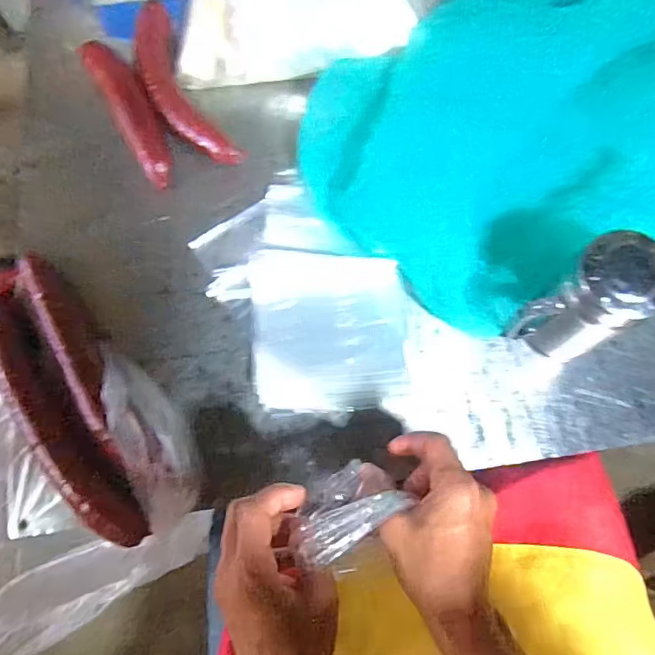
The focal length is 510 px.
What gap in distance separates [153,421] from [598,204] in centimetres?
48.0

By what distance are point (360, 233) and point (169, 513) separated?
13.17 inches

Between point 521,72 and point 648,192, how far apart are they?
0.18 metres

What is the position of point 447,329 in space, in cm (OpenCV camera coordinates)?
(12.6, 0.2, 53.8)

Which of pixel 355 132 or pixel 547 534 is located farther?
pixel 355 132

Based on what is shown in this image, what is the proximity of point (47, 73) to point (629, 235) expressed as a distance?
66.5 cm

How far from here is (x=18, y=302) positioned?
0.53 m

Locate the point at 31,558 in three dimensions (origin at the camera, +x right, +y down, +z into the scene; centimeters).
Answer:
(-38.1, 29.8, 65.6)

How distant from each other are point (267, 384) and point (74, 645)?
1.03 meters

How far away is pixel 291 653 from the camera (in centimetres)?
31.8

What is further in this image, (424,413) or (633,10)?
(633,10)

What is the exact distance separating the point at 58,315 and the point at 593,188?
1.837 ft

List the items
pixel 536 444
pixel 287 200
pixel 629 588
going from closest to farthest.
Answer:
pixel 629 588, pixel 536 444, pixel 287 200

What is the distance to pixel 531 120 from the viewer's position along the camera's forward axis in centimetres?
53.4

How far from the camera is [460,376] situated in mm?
518

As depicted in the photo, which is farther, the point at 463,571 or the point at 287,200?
the point at 287,200

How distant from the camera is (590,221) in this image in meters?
0.50

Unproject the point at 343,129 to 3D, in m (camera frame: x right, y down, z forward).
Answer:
(0.017, -0.213, 0.554)

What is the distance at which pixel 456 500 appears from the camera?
35.2 centimetres

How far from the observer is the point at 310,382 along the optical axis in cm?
51.5

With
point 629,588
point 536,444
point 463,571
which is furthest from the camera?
point 536,444

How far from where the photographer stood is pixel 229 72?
613mm

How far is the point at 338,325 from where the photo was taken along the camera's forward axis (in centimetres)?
53.5
